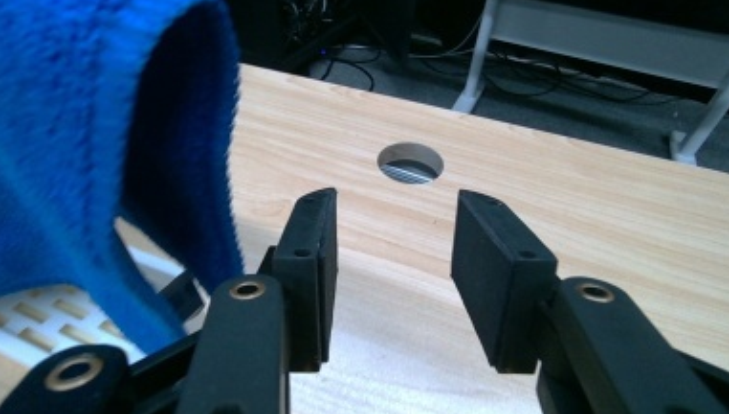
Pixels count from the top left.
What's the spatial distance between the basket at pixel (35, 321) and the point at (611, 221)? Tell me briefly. Around 35.0 cm.
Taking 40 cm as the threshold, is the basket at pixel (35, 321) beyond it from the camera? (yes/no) No
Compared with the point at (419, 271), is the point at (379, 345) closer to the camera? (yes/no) Yes
